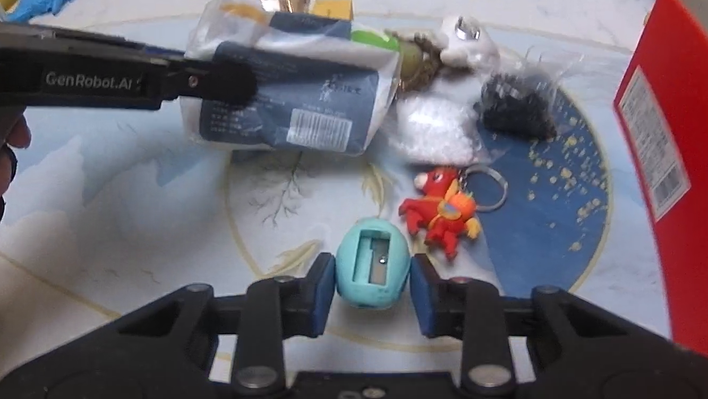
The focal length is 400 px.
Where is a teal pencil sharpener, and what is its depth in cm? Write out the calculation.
Location: (373, 257)
Opposite edges: (369, 307), (375, 218)
Apparent size = √((375 − 369)² + (307 − 218)²) = 89 px
Physical size ≈ 3.1 cm
Distance = focal length × physical size ÷ apparent size = 400 × 3.1 ÷ 89 = 13.9 cm
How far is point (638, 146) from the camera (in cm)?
22.7
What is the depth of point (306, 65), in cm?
19.0
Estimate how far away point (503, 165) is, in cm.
23.6
